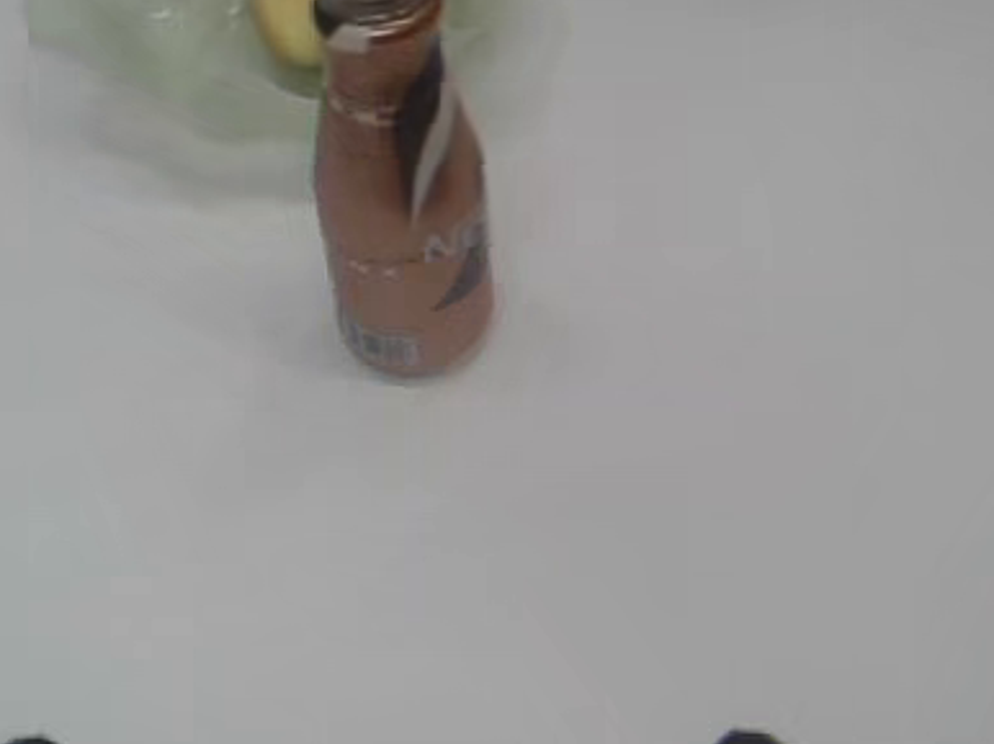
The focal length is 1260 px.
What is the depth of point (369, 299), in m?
0.438
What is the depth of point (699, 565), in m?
0.412
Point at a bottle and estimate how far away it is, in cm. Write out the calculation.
Pixel: (400, 155)
Endpoints: (317, 150), (474, 138)
Apparent span = √((474 − 317)² + (150 − 138)²) = 157 px
Actual span ≈ 5.0 cm
Distance from the camera = focal length × actual span ÷ apparent span = 1260 × 5.0 ÷ 157 = 40.1 cm
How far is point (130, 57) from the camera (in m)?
0.577
